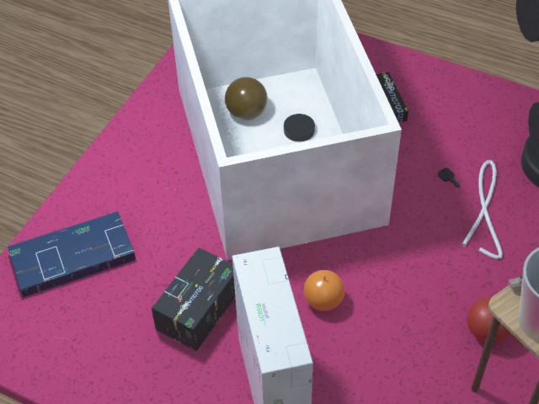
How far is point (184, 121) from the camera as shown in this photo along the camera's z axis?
1.668 m

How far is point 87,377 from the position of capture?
1365mm

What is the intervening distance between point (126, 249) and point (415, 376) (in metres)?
0.470

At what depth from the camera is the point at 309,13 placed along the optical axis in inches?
64.44

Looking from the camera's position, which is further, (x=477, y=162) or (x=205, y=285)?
(x=477, y=162)

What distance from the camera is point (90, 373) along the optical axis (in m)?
1.369

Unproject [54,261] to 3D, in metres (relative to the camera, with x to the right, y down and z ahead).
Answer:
(-0.324, 0.089, 1.463)

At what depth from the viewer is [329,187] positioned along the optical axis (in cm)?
141.0

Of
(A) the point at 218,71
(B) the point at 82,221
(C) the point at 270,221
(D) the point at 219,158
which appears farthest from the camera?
(A) the point at 218,71

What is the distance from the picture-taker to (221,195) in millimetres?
1362

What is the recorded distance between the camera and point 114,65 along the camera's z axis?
2.923 meters

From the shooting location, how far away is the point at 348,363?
137.3cm

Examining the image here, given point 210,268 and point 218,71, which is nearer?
point 210,268

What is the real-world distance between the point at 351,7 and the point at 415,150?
1545mm

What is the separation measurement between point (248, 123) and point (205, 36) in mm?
163

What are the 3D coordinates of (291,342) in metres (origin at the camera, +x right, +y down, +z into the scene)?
(0.027, 0.168, 1.154)

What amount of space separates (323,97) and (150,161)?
32.5cm
